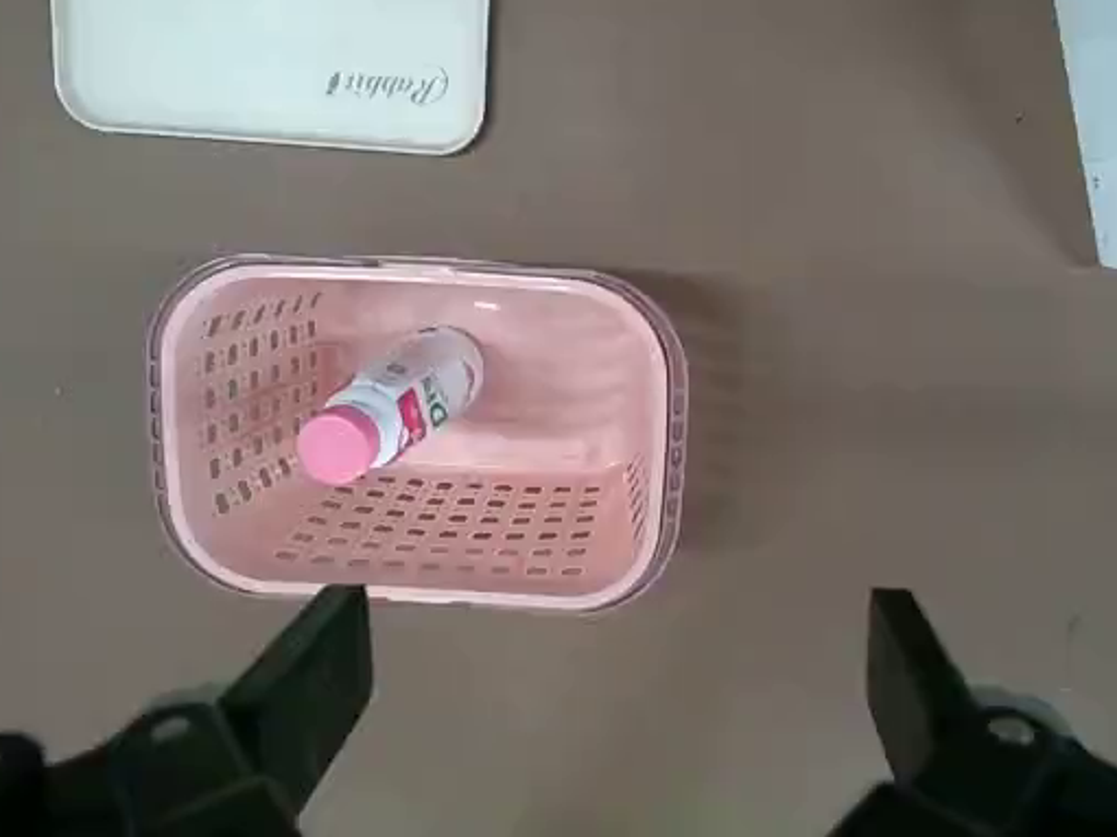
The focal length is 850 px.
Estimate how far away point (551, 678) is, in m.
0.683
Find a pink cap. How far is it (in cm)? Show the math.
Location: (339, 444)
Edges: (298, 444), (379, 444)
Apparent span = 379 - 298 = 81 px
Real span ~ 4.0 cm
Distance from the camera = focal length * real span / apparent span = 850 * 4.0 / 81 = 42.0 cm
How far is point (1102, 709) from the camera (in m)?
0.685
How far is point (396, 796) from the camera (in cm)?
70.1
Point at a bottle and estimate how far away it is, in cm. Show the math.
Location: (427, 383)
Edges: (365, 371), (414, 443)
Apparent span = sqrt((414 - 365)**2 + (443 - 371)**2) = 87 px
Real span ~ 5.1 cm
Distance from the camera = focal length * real span / apparent span = 850 * 5.1 / 87 = 49.8 cm
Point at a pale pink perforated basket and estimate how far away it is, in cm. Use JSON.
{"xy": [543, 499], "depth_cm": 61.5}
